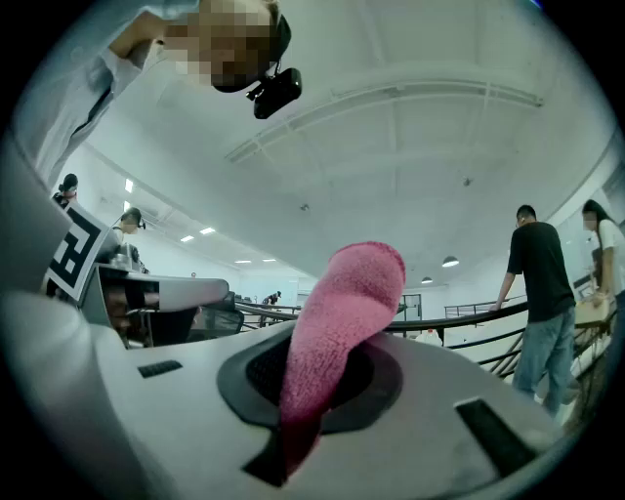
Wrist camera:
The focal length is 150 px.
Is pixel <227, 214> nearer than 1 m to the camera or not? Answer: No.
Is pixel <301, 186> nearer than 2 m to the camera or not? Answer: No.
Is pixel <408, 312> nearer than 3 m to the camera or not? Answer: No.
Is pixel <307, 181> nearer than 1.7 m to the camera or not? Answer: No.
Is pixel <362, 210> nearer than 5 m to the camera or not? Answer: Yes.
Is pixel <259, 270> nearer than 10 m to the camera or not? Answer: Yes.
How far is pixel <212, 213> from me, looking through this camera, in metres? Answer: Approx. 2.35 m.
